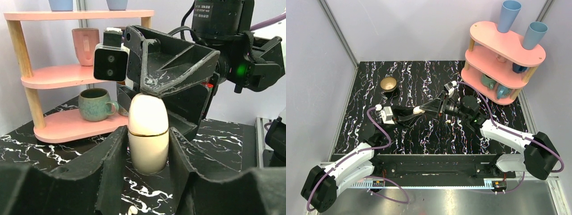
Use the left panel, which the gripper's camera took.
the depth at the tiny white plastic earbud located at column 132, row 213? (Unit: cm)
42.7 cm from the camera.
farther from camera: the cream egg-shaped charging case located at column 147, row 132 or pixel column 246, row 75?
Farther: pixel column 246, row 75
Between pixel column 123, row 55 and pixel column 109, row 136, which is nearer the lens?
Pixel column 109, row 136, by the look of it.
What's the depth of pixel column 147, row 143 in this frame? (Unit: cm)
Pixel column 147, row 143 sits about 11.2 cm away.
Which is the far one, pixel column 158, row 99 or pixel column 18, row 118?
Pixel column 18, row 118 is the farther one.
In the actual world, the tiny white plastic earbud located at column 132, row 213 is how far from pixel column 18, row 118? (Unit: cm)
Roughly 53.2 cm.
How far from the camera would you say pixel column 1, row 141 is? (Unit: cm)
Roughly 66.0 cm.
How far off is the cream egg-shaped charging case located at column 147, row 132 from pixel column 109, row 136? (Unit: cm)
It's about 2.3 cm.
